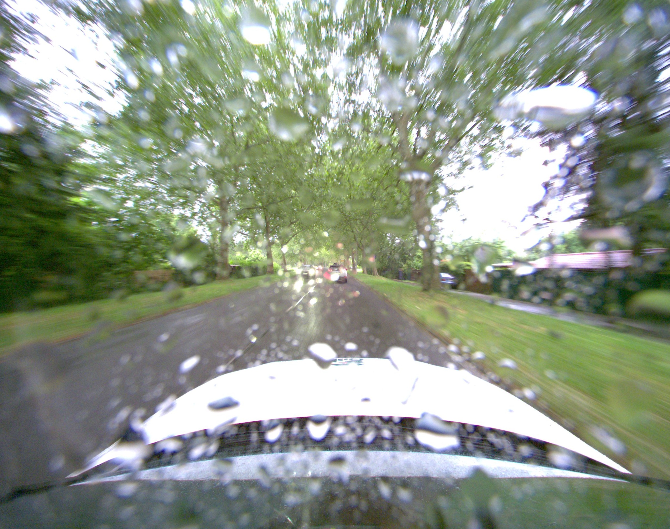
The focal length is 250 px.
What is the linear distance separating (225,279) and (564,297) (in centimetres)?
2113

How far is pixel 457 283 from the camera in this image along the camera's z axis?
2206 cm

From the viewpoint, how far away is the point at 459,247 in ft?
89.6

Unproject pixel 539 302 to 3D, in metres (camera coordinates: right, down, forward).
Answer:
(9.75, 1.91, 12.21)

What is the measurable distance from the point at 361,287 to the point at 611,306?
11.2 meters

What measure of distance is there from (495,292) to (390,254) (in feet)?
78.7

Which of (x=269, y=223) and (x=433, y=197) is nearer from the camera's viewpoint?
(x=433, y=197)

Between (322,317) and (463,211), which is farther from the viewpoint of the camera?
(463,211)

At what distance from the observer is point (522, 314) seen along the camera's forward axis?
7539 mm

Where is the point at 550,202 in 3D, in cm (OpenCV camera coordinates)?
(1025, -293, 1220)

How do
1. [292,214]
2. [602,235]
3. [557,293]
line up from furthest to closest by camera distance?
1. [292,214]
2. [557,293]
3. [602,235]

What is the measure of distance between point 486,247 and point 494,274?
990 centimetres

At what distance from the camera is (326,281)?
20454 mm

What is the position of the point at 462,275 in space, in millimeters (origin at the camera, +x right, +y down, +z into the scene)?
(10764, 1073, 21933)

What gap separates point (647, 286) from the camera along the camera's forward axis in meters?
8.76

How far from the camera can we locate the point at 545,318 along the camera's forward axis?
694 cm

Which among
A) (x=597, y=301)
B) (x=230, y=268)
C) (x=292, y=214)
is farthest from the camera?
(x=230, y=268)

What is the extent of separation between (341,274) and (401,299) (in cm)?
1111

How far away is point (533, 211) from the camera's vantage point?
12.7 metres

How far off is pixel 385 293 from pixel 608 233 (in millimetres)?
12736

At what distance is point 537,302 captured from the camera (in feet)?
40.1

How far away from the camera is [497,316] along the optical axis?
22.5 ft

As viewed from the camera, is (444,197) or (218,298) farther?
(218,298)
